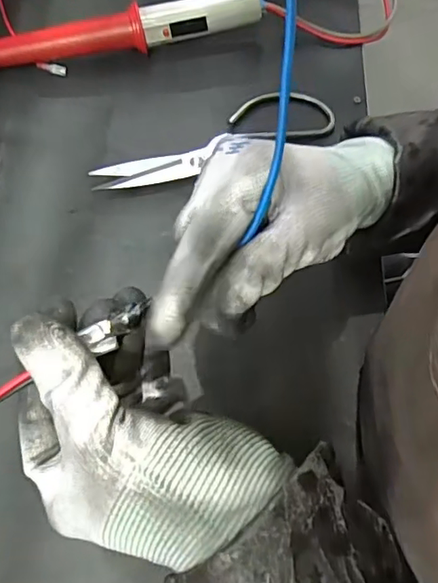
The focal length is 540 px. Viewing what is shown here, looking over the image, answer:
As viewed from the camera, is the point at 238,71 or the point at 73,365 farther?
the point at 238,71

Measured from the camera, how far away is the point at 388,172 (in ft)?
0.937

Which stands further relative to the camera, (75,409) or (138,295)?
(138,295)

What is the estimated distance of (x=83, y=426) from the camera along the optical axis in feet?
0.731

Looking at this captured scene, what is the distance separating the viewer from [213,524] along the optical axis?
8.12 inches

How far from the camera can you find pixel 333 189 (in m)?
0.255

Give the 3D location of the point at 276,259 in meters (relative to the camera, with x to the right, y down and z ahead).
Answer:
(0.026, -0.015, 0.243)

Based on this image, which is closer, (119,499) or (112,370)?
(119,499)

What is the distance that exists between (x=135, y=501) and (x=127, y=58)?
0.385m

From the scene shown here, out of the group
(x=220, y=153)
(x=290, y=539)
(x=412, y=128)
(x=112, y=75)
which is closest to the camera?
(x=290, y=539)

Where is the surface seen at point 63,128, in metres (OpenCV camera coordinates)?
(-0.130, -0.137, 0.444)

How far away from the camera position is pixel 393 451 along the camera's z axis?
248 millimetres

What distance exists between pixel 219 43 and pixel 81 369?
0.358 meters

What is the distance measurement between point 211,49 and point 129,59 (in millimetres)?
74

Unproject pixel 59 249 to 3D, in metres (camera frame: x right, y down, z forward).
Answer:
(-0.119, -0.033, 0.405)

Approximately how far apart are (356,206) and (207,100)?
23.7cm

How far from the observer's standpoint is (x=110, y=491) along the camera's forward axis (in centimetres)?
21.5

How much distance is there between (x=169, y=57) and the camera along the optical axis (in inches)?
18.41

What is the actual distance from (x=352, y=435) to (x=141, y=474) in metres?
0.193

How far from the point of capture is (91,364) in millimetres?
238

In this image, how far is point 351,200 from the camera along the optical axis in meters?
0.265

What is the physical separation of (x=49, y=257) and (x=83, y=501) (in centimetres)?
22.3

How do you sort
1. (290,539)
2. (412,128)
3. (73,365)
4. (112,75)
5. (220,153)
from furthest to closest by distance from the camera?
1. (112,75)
2. (412,128)
3. (220,153)
4. (73,365)
5. (290,539)
